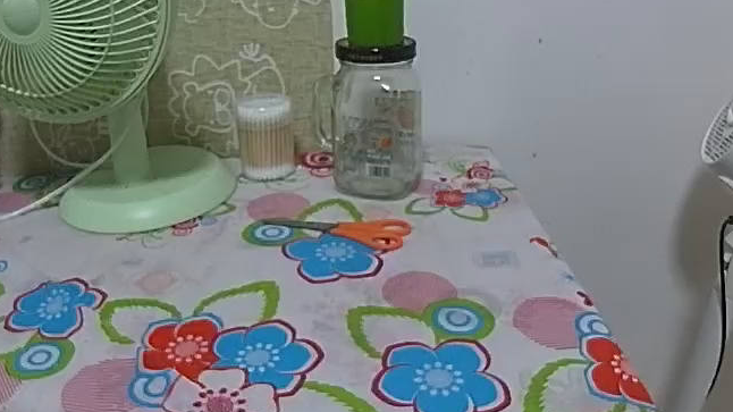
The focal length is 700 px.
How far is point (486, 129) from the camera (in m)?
0.751
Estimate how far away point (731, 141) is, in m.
0.600
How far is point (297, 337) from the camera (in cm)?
45.4
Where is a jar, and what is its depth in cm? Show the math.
Position in the image: (378, 115)
Endpoints: (366, 46), (371, 199)
Apparent size = √((371 − 366)² + (199 − 46)²) = 153 px
Real size ≈ 13.9 cm
Depth = focal length × real size / apparent size = 700 × 13.9 / 153 = 63.6 cm
